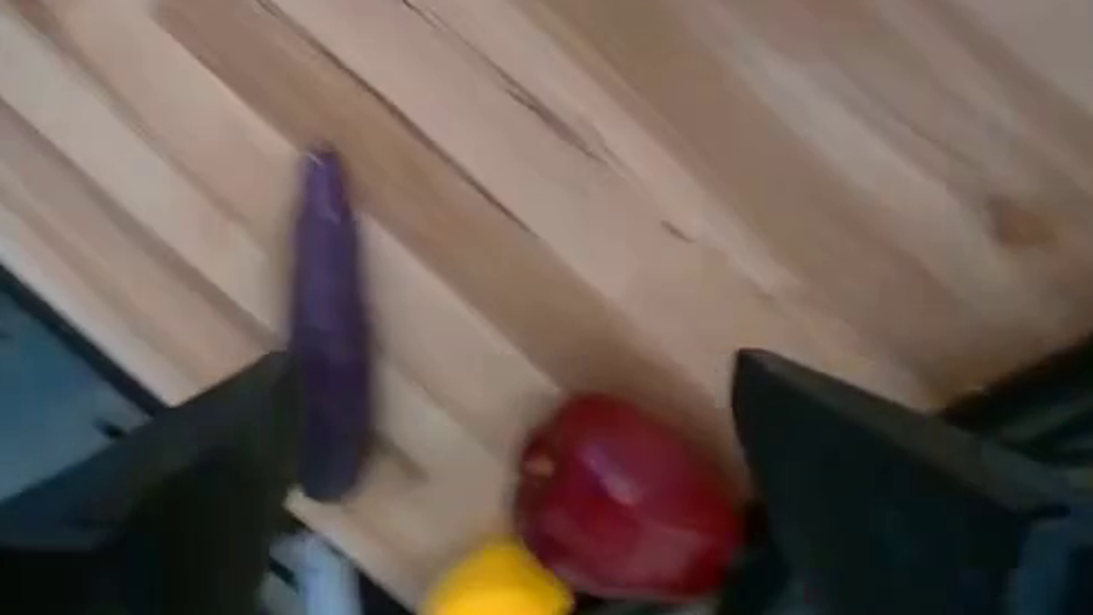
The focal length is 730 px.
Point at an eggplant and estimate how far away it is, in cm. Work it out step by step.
Pixel: (330, 333)
Edge pixels: (290, 325), (368, 325)
Span in the image = 368 - 290 = 78 px
Real span ≈ 3.2 cm
Distance from the camera = focal length × real span / span in the image = 730 × 3.2 / 78 = 29.9 cm
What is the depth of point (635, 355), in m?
0.275
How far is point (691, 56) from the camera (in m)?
0.219
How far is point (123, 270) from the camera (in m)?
0.346
